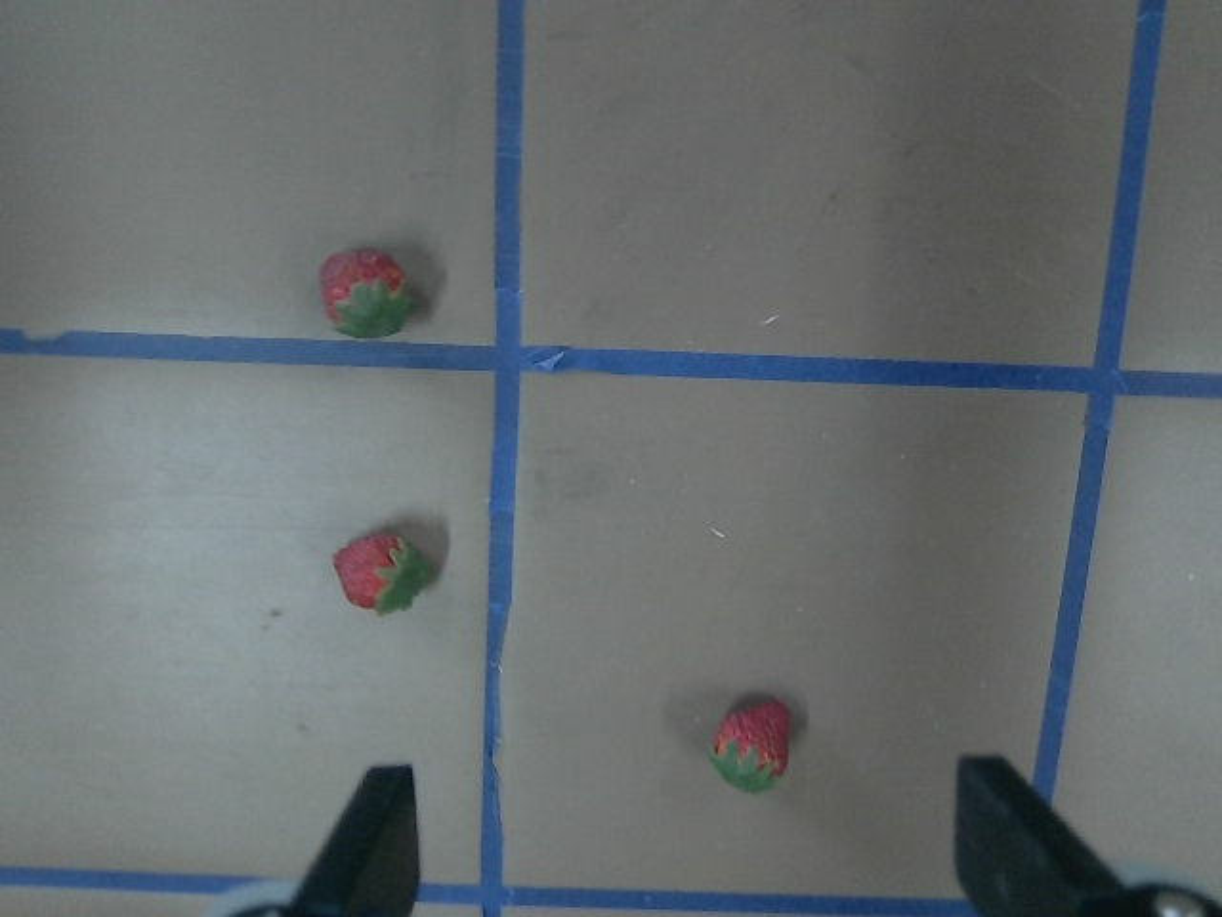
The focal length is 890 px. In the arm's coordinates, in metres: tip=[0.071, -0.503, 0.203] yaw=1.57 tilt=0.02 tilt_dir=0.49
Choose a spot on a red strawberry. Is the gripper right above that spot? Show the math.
Red strawberry: pixel (749, 753)
Going straight down, the gripper lands at: (643, 540)
Offset right in the picture ~ 0.039 m
Offset up in the picture ~ -0.083 m
Picture right, in the arm's axes = (cos(yaw), sin(yaw)) = (cos(1.57), sin(1.57)) = (0.001, 1.000)
Picture up, in the arm's axes = (-sin(yaw), cos(yaw)) = (-1.000, 0.001)
Move = offset right * picture right + offset up * picture up = 0.039 * (0.001, 1.000) + (-0.083) * (-1.000, 0.001) = (0.083, 0.039) m
Target = tip + move = (0.071, -0.503) + (0.083, 0.039) = (0.154, -0.464) m
Distance to move = sqrt(0.083**2 + 0.039**2) = 0.092 m
Lined up (within 0.02 m)? 0.092 >= 0.02, so no
